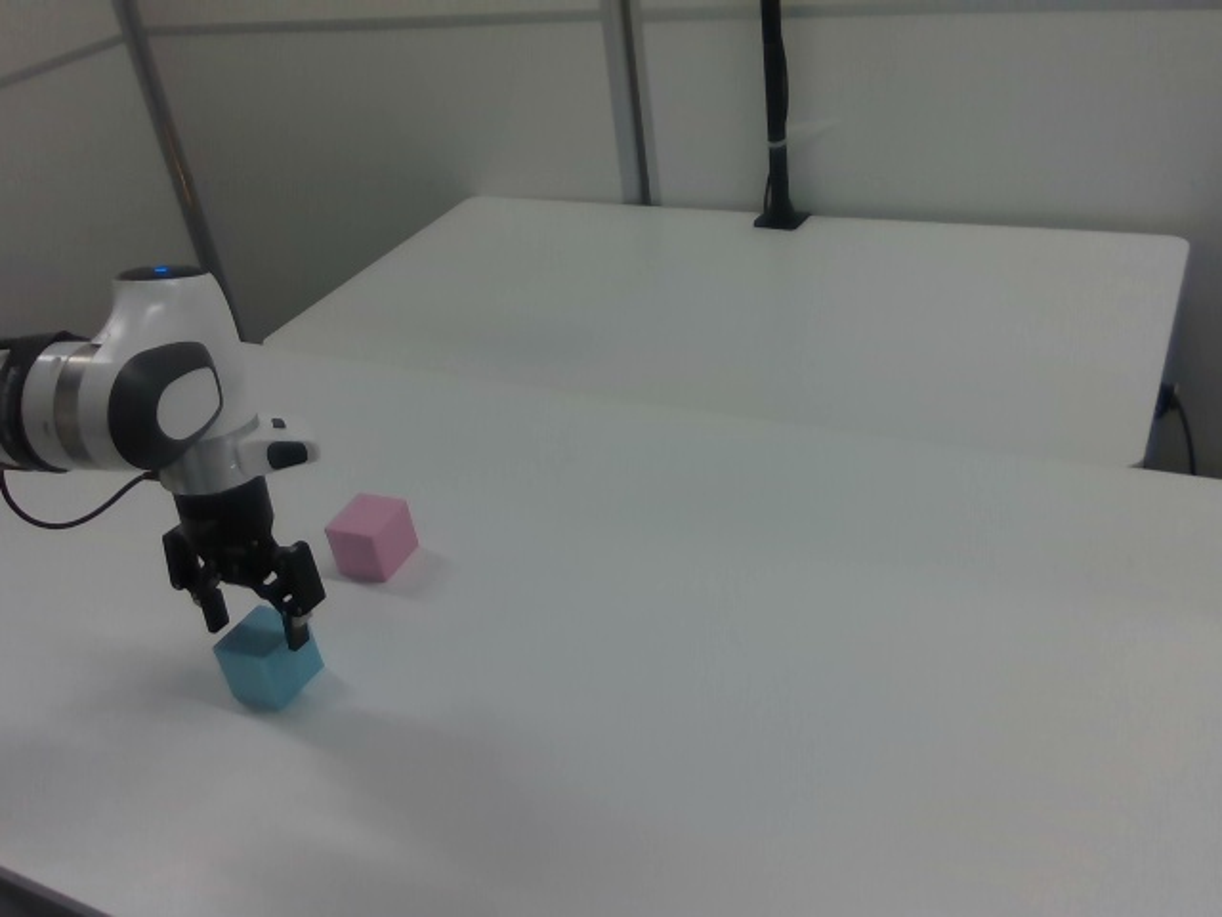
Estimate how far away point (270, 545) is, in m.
1.006
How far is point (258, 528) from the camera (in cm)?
98.8
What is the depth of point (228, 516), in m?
0.966
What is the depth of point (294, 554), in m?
0.989
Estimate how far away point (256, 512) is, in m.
0.984
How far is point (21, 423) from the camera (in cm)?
83.3
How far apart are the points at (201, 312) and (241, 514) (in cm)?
17.8
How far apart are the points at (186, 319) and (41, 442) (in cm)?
13.6
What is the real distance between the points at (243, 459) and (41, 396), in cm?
16.8
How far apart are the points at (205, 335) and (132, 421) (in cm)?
10.8
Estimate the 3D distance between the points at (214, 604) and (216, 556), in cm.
7.5
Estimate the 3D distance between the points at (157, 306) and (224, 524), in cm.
19.7
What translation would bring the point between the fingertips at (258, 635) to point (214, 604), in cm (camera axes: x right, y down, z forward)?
-4.2, -2.7, 0.5
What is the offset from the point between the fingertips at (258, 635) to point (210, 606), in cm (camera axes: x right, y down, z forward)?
-4.4, -2.6, 0.1
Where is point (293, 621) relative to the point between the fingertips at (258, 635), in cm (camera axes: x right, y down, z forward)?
4.2, -1.8, -3.9
